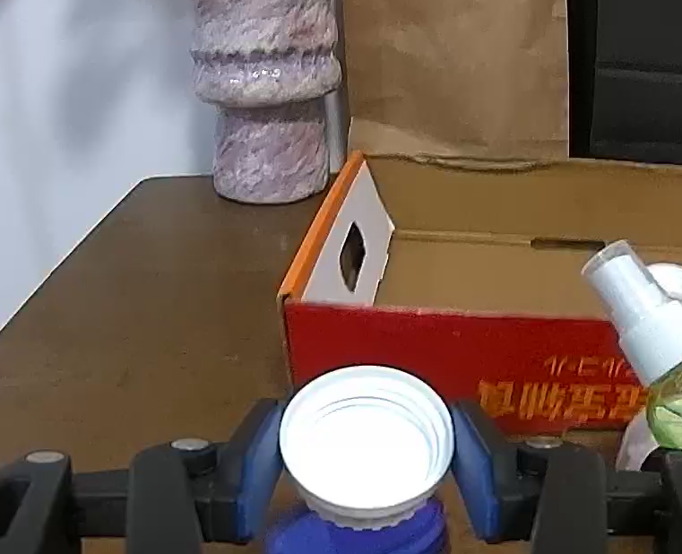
Q1. the depth at the blue-lidded jar @ x=358, y=549?
A1. 21.2 centimeters

Q2. How much distance separates the camera from the table @ x=159, y=298?
A2. 44.7 centimeters

Q3. Distance from camera: which is greater, the white cup @ x=366, y=433 or pixel x=646, y=302?
A3. pixel x=646, y=302

Q4. Compared with pixel x=530, y=21, is pixel x=107, y=360 closer to the camera?
A4. yep

Q5. depth from camera for pixel x=471, y=255
A5. 48.4 centimeters

